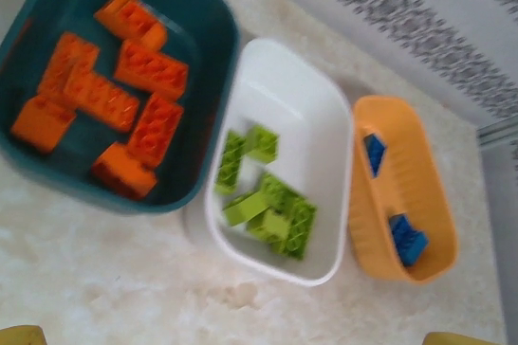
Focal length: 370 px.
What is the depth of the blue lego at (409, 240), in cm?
49.6
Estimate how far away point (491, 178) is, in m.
0.815
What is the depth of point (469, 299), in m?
0.628
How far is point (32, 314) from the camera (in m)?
0.275
